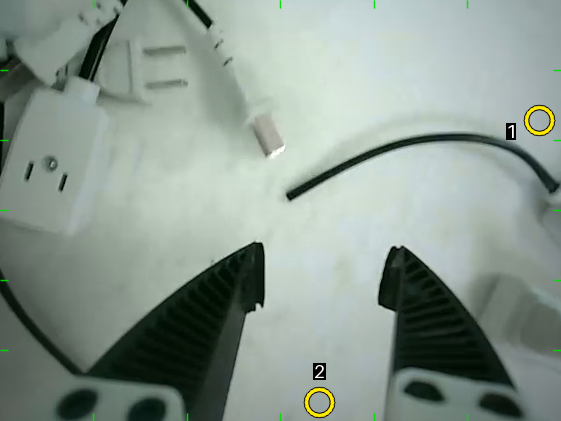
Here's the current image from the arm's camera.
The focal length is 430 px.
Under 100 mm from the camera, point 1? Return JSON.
{"value": false}
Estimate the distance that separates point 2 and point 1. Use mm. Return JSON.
{"value_mm": 163}
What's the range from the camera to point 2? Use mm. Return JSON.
{"value_mm": 197}
